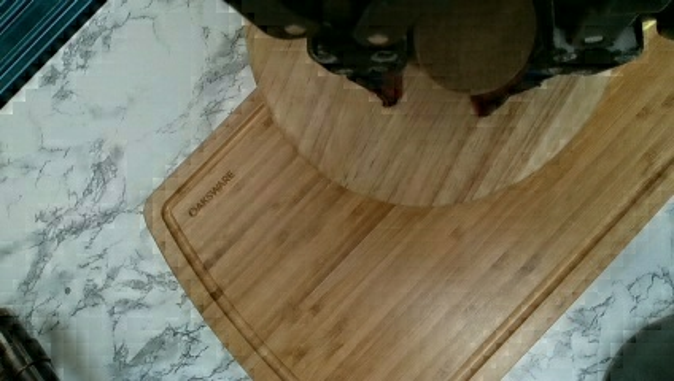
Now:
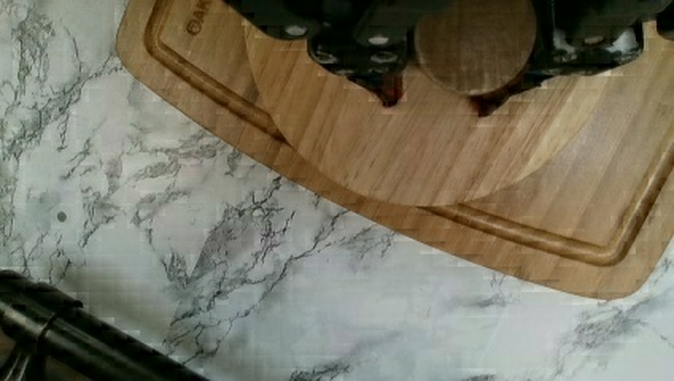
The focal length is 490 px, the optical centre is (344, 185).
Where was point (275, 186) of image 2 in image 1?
[203, 324]
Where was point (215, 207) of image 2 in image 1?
[161, 323]
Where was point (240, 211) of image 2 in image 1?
[175, 333]
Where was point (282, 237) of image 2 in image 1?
[193, 360]
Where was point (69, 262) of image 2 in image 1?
[57, 322]
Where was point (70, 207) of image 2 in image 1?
[76, 286]
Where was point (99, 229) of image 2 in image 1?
[86, 308]
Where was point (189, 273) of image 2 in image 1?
[127, 361]
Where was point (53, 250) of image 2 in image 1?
[52, 310]
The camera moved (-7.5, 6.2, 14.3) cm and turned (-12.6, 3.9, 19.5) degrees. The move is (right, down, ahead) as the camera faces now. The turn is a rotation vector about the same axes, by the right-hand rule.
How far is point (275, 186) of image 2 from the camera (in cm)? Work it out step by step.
Match in image 1: (203, 324)
Lens distortion: small
Corrected for the turn = (203, 324) rotated by (12.6, -3.9, -19.5) degrees = (210, 259)
Parallax in y = 259 − 186 = 73 px
Pixels from centre = 259 − 185 = 74 px
Depth = (focal length × move down − pixels from centre × move ahead) / parallax = (490 × 6.2 − 74 × 14.3) / 73 = (3038 − 1058.2) / 73 = 1979.8 / 73 = 27.1 cm
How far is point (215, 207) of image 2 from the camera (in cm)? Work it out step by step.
Match in image 1: (161, 323)
Lens distortion: small
Corrected for the turn = (161, 323) rotated by (12.6, -3.9, -19.5) degrees = (171, 272)
Parallax in y = 272 − 207 = 65 px
Pixels from centre = 272 − 185 = 87 px
Depth = (focal length × move down − pixels from centre × move ahead) / parallax = (490 × 6.2 − 87 × 14.3) / 65 = (3038 − 1244.1) / 65 = 1793.9 / 65 = 27.6 cm
